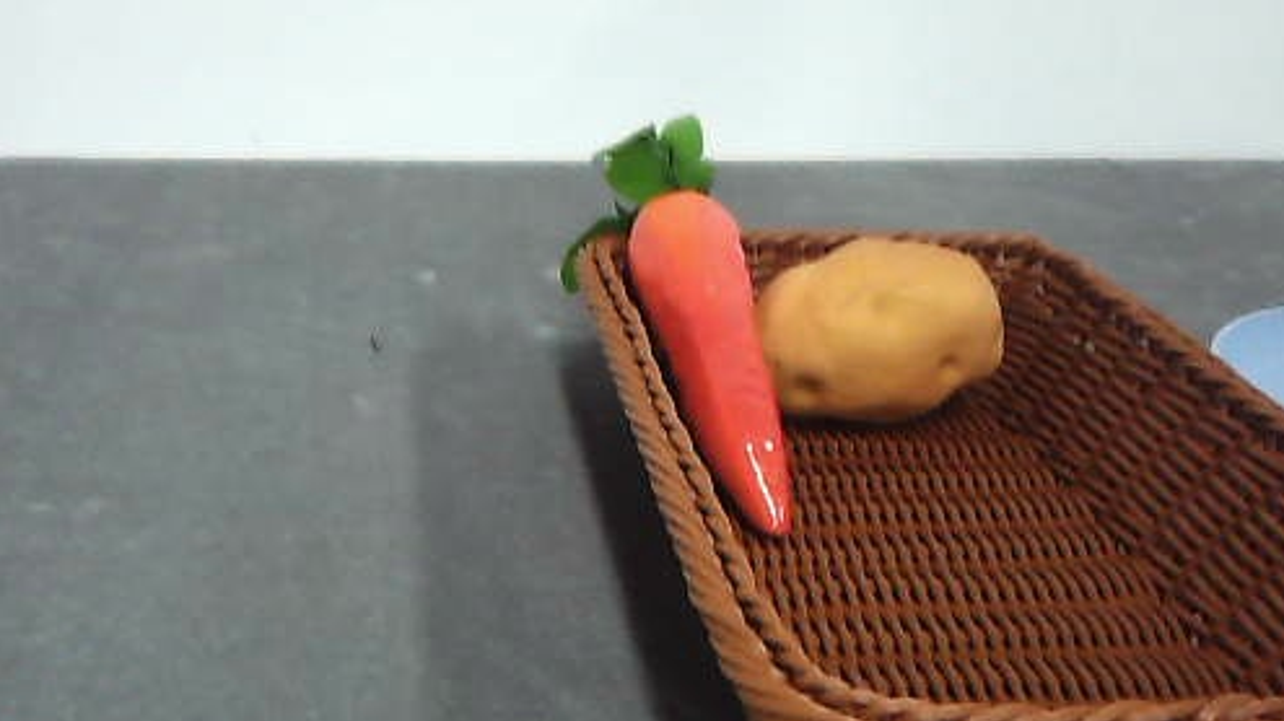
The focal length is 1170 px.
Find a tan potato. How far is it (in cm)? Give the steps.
Position in the image: (872, 328)
Opposite edges: (856, 240), (908, 416)
Size in pixels = √((908 - 856)² + (416 - 240)²) = 184 px
Physical size ≈ 6.6 cm
Distance from the camera = focal length · physical size / size in pixels = 1170 · 6.6 / 184 = 42.0 cm
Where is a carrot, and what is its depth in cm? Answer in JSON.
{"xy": [688, 273], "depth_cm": 40.6}
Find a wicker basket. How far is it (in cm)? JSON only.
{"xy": [1041, 626], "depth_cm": 33.9}
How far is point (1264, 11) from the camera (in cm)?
75.6
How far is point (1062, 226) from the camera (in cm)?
67.3
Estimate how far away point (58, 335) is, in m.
0.491
